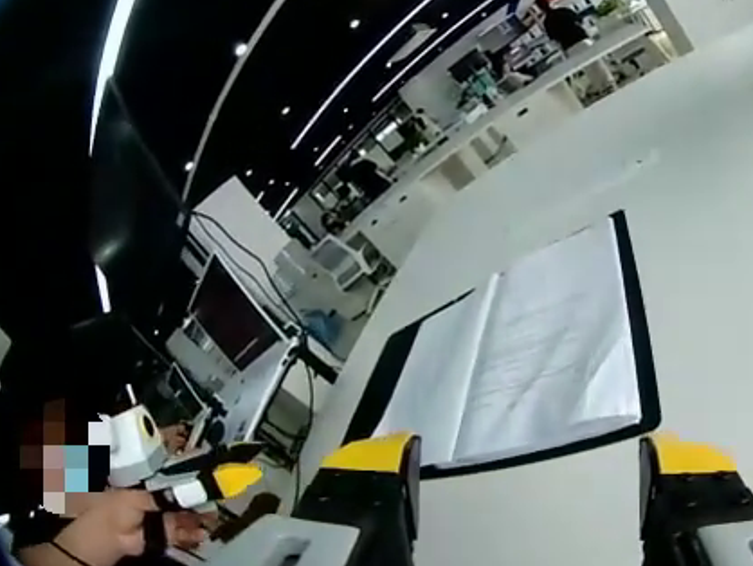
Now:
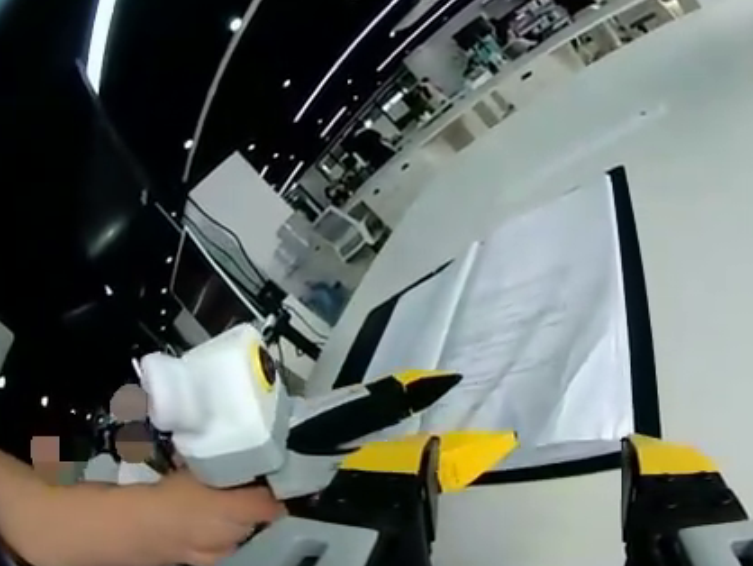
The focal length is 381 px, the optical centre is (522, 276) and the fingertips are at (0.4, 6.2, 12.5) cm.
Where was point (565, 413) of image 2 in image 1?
[589, 400]
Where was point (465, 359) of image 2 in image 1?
[498, 370]
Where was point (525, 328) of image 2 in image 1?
[548, 343]
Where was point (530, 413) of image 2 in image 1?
[560, 405]
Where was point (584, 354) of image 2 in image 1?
[601, 359]
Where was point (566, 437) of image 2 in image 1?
[591, 416]
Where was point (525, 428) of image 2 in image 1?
[556, 415]
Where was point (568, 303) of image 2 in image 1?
[584, 322]
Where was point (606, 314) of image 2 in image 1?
[616, 329]
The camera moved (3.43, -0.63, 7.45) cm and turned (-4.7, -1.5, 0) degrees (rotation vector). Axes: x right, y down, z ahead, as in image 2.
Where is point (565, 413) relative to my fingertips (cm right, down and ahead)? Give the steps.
Same point in image 1: (589, 400)
Lens distortion: small
Without the rotation = (589, 400) rotated by (4.7, 1.5, 0) degrees = (598, 367)
Parallax in y = 367 - 413 = -46 px
Pixels from centre = 367 - 276 = 91 px
Depth = (focal length * move down - pixels from centre * move ahead) / parallax = (381 * (-0.63) - 91 * 7.45) / (-46) = (-240.03 - 677.95) / (-46) = -917.98 / (-46) = 20.0 cm
Right of the camera ~ 2.4 cm
Down from the camera ~ 7.5 cm
From the fingertips = (right, down, depth) - fingertips = (2.4, 7.5, 20.0) - (0.4, 6.2, 12.5) = (2.0, 1.3, 7.5) cm
Between the fingers? no
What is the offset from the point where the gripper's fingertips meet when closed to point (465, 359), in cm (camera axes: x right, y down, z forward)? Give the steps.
Same point in image 1: (498, 370)
Lens distortion: small
Without the rotation = (498, 370) rotated by (4.7, 1.5, 0) degrees = (508, 337)
Parallax in x = 508 - 465 = 43 px
Pixels from centre = 508 - 522 = -14 px
Depth = (focal length * move right - pixels from centre * move ahead) / parallax = (381 * 3.43 - (-14) * 7.45) / 43 = (1306.83 - (-104.3)) / 43 = 1411.13 / 43 = 32.8 cm
Right of the camera ~ -5.0 cm
Down from the camera ~ 7.3 cm
From the fingertips = (right, down, depth) - fingertips = (-5.0, 7.3, 32.8) - (0.4, 6.2, 12.5) = (-5.4, 1.1, 20.3) cm
Between the fingers? no
